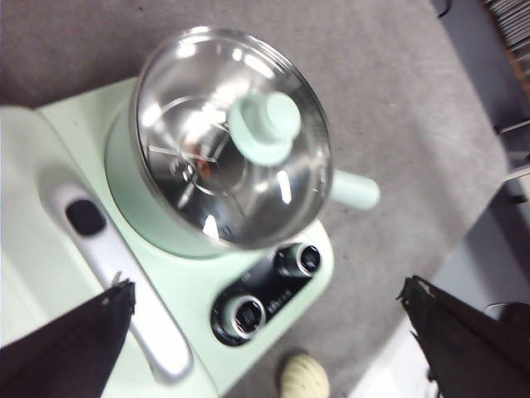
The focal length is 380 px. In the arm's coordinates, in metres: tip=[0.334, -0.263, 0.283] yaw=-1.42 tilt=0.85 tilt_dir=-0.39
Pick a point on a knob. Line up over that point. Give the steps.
Knob: at (296, 260)
Where the gripper would land: (165, 311)
Gap right in the picture ≈ 0.134 m
Gap up in the picture ≈ 0.051 m
Picture right, in the arm's axes = (cos(yaw), sin(yaw)) = (cos(-1.42), sin(-1.42)) = (0.150, -0.989)
Picture up, in the arm's axes = (-sin(yaw), cos(yaw)) = (0.989, 0.150)
Move = gap right * picture right + gap up * picture up = 0.134 * (0.150, -0.989) + 0.051 * (0.989, 0.150) = (0.071, -0.125) m
Target = tip + move = (0.334, -0.263) + (0.071, -0.125) = (0.405, -0.388) m
Distance to move = sqrt(0.071^2 + (-0.125)^2) = 0.144 m
Already lined up (within 0.02 m)? 0.144 >= 0.02, so no
